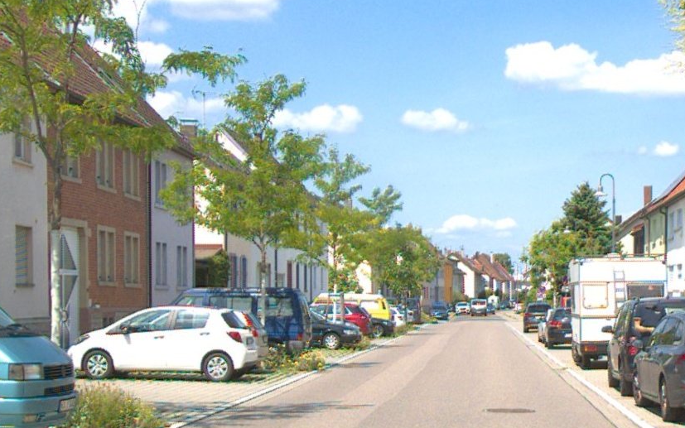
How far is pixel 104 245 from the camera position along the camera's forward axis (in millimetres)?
44027

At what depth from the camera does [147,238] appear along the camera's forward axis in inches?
1943

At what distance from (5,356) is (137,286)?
112 feet

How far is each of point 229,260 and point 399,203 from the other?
427 inches

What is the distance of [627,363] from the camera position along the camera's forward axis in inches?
891

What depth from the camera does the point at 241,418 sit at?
19804mm

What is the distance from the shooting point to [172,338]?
28154 mm

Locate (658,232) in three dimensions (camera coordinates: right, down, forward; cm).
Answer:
(1846, 98, 7701)

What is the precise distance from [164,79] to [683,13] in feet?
23.9

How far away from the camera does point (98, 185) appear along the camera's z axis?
4306 cm

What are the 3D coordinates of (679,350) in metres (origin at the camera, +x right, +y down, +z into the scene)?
(4.42, 1.71, 17.18)

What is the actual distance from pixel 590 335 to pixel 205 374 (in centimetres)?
982

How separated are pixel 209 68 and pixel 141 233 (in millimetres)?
30988

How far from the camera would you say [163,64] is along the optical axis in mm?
18223

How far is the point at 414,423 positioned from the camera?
18.4 meters

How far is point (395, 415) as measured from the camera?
20.0m

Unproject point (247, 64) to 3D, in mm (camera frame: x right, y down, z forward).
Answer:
(-1268, -1922, 18477)
